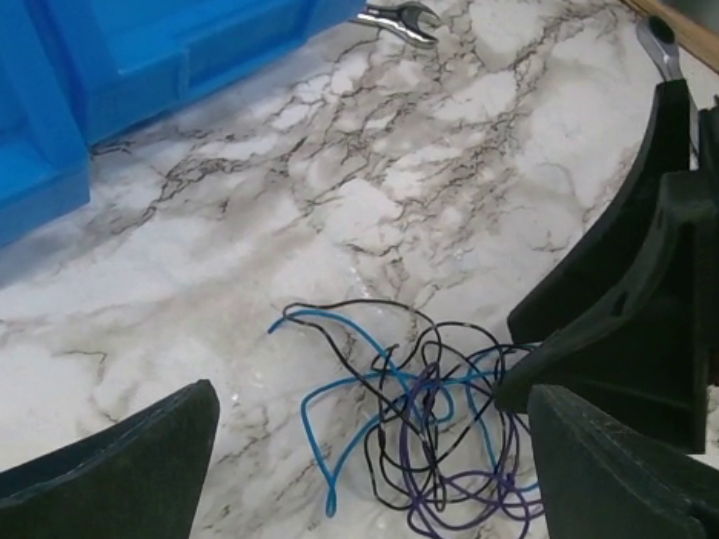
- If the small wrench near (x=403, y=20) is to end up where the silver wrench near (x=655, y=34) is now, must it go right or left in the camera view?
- Right.
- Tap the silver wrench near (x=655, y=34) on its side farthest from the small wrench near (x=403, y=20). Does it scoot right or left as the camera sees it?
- Left.
